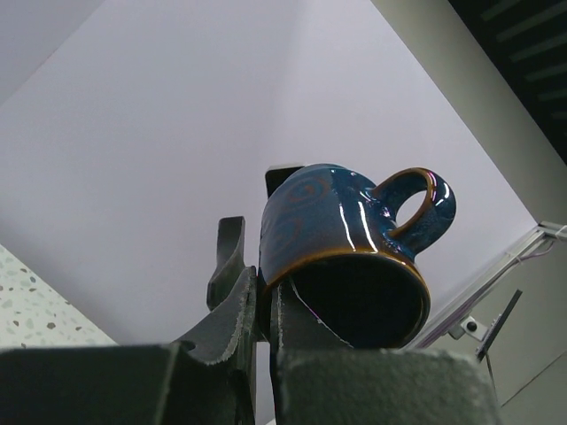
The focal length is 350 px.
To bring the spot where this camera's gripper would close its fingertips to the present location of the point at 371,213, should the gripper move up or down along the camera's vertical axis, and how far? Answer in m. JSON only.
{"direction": "up", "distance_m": 0.025}

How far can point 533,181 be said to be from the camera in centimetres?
237.6

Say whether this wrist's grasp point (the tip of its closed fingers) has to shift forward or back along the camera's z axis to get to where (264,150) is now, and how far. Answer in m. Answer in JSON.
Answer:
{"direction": "forward", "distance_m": 0.622}

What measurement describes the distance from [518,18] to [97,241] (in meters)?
2.355

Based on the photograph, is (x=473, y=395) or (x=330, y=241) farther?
(x=330, y=241)

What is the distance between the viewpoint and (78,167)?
2.448 ft

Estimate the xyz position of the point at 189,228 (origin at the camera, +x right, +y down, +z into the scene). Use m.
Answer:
(-0.227, 0.031, 0.785)

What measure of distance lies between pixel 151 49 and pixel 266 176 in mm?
582

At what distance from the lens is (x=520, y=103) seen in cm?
230.8

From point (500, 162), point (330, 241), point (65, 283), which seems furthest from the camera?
point (500, 162)

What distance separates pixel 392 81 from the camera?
2.508 feet

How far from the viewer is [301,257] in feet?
0.375

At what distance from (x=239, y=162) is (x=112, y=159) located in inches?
10.91

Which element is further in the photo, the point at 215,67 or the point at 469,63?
the point at 469,63

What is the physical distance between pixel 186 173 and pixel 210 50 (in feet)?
0.874

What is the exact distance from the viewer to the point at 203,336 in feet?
0.257

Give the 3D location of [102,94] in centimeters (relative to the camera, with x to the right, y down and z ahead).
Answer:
(-39.7, -25.7, 72.6)

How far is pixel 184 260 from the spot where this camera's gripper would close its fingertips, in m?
0.693

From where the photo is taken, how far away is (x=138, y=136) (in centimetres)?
74.6

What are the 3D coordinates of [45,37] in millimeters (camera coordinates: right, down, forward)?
(-492, -359, 691)

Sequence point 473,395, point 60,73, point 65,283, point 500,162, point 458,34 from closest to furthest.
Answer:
point 473,395 → point 60,73 → point 65,283 → point 458,34 → point 500,162

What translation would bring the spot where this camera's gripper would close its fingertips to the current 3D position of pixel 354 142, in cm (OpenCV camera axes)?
(15.6, -19.0, 63.2)

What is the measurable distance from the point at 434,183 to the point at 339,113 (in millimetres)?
686

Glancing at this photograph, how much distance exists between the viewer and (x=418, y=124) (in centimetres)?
78.5

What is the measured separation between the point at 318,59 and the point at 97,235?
0.626 m

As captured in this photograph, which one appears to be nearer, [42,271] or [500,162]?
[42,271]

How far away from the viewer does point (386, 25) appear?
0.744 metres
